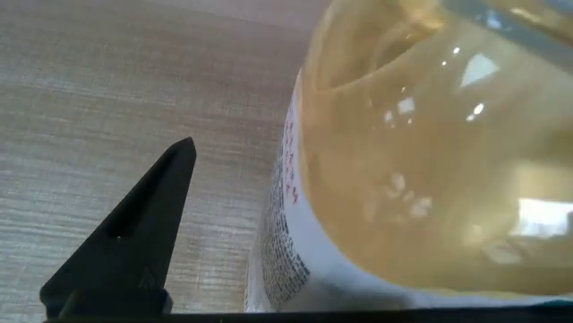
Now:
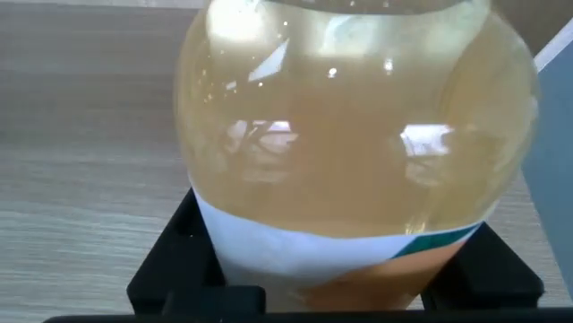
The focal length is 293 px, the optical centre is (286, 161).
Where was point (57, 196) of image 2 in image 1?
out of view
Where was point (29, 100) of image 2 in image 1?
out of view
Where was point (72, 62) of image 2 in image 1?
out of view
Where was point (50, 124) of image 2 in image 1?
out of view
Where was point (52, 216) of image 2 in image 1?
out of view
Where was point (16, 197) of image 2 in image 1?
out of view
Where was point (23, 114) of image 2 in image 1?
out of view
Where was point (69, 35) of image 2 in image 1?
out of view
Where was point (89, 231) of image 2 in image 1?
out of view
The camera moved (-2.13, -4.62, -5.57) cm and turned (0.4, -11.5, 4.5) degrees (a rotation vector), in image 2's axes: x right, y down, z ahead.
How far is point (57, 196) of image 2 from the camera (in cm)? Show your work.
In image 1: out of view, so can't triangulate
Depth by eye ≈ 22.4 cm
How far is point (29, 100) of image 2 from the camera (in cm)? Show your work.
In image 1: out of view, so can't triangulate
Depth by eye ≈ 26.2 cm
